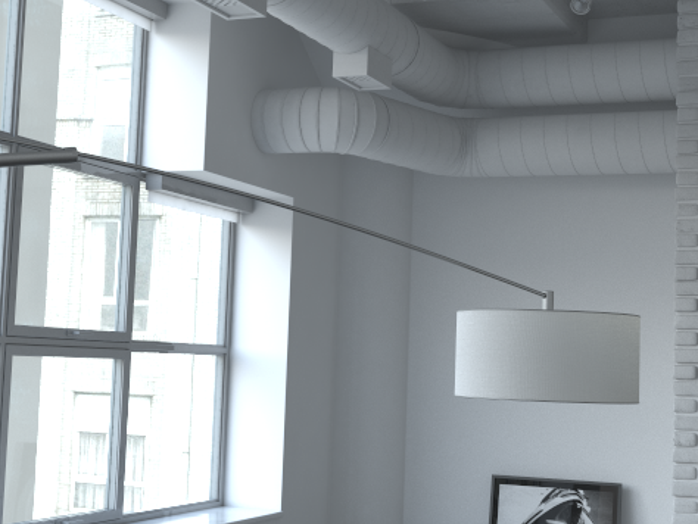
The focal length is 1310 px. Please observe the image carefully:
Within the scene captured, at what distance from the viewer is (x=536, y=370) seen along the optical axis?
2.89 meters

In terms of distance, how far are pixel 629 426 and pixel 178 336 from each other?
32881mm

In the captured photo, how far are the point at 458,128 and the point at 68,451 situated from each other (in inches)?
1289

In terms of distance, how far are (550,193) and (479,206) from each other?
0.40 m

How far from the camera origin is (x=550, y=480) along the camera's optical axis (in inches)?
269

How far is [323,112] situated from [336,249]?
124 centimetres

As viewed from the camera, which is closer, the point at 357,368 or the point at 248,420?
the point at 248,420

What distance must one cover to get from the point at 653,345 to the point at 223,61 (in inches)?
105

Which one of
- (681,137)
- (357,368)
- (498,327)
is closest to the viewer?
(498,327)

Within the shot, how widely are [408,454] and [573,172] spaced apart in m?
1.81

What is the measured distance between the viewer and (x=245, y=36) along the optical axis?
20.1 ft

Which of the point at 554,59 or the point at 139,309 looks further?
the point at 139,309

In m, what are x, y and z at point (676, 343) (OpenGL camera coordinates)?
(1.53, -0.38, -6.11)

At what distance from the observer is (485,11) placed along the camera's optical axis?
21.0 feet

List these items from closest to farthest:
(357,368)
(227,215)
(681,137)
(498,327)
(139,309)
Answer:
1. (498,327)
2. (681,137)
3. (227,215)
4. (357,368)
5. (139,309)

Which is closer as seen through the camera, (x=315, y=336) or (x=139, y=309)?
(x=315, y=336)

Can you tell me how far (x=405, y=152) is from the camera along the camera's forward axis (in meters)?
6.38

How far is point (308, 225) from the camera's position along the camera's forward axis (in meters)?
6.79

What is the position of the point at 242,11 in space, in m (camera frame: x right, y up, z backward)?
(-0.39, 0.92, -4.76)

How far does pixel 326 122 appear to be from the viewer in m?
6.06

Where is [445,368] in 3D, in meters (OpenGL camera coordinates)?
(0.53, -0.58, -7.16)

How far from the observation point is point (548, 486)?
6835 millimetres

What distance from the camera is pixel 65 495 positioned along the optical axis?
37.4 metres
